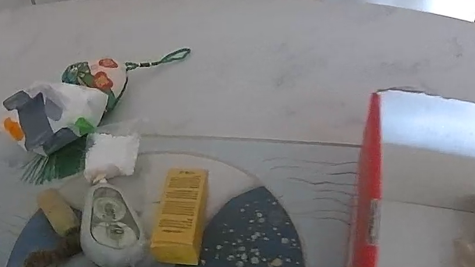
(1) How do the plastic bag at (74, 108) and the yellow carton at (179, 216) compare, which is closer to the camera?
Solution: Should be the yellow carton.
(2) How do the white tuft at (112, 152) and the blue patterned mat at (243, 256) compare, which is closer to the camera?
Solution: Should be the blue patterned mat.
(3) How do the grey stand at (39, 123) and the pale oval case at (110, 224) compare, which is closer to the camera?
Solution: Should be the pale oval case.
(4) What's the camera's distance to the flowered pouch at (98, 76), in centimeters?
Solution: Close to 42.7 cm.
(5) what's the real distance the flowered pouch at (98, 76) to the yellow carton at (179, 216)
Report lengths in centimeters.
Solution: About 19.9 cm apart.
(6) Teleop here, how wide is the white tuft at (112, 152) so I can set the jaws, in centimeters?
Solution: That'd be about 4.8 cm.
